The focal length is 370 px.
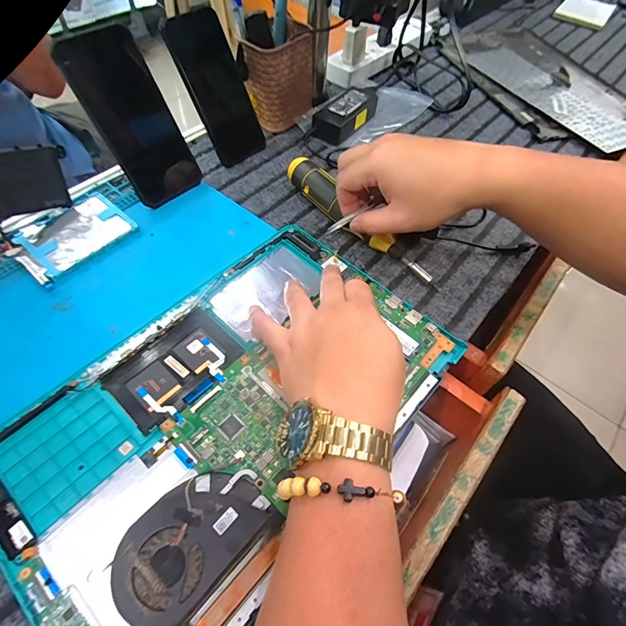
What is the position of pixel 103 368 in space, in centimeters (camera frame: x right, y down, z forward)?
(-17.9, 4.8, 31.8)

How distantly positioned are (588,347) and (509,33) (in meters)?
0.935

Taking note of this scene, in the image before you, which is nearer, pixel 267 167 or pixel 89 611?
pixel 89 611

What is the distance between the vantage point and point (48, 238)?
39.1cm

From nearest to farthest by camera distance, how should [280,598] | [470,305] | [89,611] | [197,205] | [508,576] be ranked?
[280,598], [89,611], [508,576], [470,305], [197,205]

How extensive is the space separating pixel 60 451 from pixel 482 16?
108.6cm

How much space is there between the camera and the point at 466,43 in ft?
2.475

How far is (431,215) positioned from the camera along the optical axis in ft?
1.073

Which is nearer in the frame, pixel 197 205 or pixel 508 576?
pixel 508 576

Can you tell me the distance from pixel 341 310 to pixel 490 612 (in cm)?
26.0

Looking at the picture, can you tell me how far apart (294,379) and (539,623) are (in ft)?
0.794

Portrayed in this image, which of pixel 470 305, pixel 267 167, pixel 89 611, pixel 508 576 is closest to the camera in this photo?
pixel 89 611

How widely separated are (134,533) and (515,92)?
0.789 meters

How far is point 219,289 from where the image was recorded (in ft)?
1.223

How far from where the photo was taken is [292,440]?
231 millimetres

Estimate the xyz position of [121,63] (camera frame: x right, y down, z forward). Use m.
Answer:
(-0.197, -0.257, 0.384)

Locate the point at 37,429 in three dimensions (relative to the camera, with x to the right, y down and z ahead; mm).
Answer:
(-216, 91, 292)

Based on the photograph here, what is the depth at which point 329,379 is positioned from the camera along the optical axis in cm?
24.8

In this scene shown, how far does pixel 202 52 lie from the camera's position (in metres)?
0.439

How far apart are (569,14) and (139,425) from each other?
119.9 centimetres

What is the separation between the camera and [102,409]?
303 millimetres

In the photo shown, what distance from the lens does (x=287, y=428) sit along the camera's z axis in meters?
0.242

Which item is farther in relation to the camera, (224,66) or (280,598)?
(224,66)
